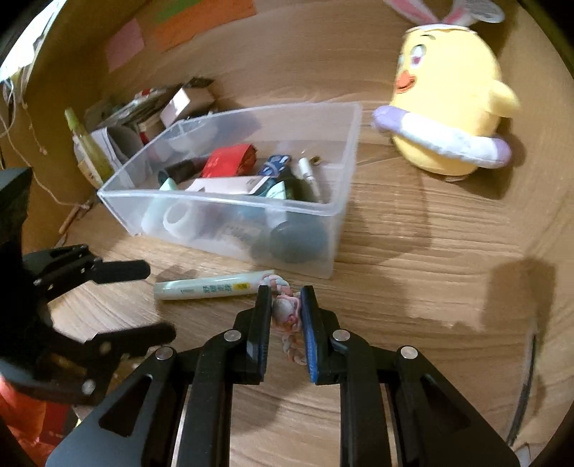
**Locate a pale green tube with one point.**
(x=212, y=289)

**Distance of the spot at pixel (x=312, y=406) relative to the spot at pixel (x=454, y=275)? (Unit: centimetres)**
13.7 centimetres

**Estimate the distance from the camera to the spot at pixel (x=186, y=181). (Unit: centimetres)**
24.4 centimetres

**Find a yellow plush chick and give the pixel.**
(x=445, y=104)

